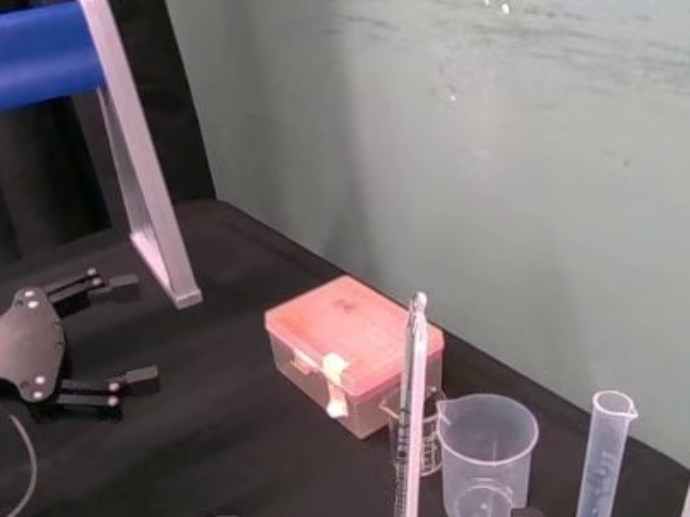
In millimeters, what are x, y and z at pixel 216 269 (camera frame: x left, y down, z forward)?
(135, 12, 706)

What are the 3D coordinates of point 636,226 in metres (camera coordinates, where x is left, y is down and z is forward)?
(-0.300, -0.032, 0.702)

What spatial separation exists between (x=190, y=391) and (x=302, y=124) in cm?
72.6

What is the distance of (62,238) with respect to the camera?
3.655 feet

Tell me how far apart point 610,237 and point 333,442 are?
425 millimetres

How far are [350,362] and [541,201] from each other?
0.43 metres

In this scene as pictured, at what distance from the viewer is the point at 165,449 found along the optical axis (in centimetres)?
48.0

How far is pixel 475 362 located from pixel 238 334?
0.680 ft

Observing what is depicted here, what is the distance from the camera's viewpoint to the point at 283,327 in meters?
0.51

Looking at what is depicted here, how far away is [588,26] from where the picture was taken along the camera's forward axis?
66.5cm

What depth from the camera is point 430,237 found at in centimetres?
100.2

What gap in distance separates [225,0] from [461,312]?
70.4cm

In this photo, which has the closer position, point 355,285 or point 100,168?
point 355,285

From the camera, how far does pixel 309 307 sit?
1.727 feet

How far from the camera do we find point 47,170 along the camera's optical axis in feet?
3.49

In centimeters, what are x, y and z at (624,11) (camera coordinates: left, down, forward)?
(-25.5, -22.6, 63.1)

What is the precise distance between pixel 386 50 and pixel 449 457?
0.68 metres

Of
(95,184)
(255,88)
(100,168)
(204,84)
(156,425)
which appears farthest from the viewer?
(204,84)

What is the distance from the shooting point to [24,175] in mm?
1047

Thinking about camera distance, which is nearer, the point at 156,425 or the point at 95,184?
the point at 156,425

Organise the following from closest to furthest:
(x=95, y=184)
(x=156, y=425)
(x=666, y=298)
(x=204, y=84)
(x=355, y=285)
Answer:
(x=156, y=425) → (x=355, y=285) → (x=666, y=298) → (x=95, y=184) → (x=204, y=84)

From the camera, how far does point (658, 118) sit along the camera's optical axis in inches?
25.24

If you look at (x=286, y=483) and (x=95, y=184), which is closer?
(x=286, y=483)
